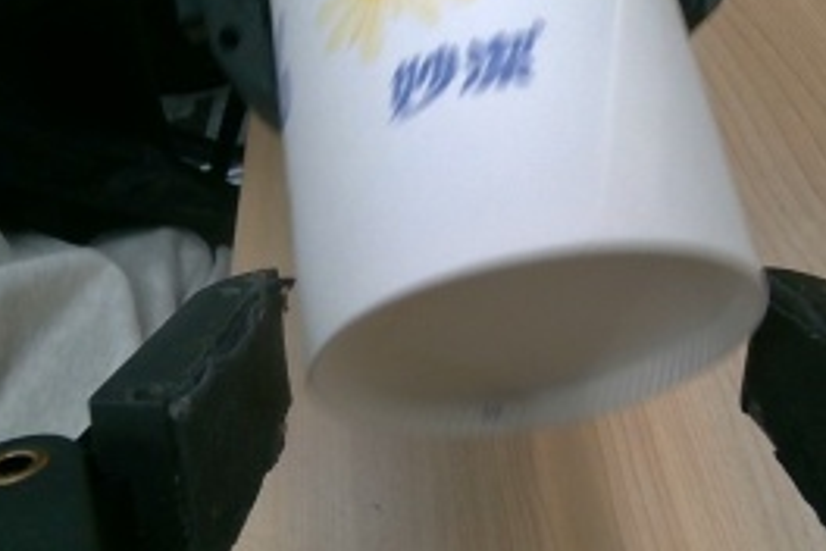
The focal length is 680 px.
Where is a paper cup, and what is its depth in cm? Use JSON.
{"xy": [530, 273], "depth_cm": 6.9}
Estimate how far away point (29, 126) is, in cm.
30.4
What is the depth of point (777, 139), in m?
0.260
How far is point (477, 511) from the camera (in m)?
0.208
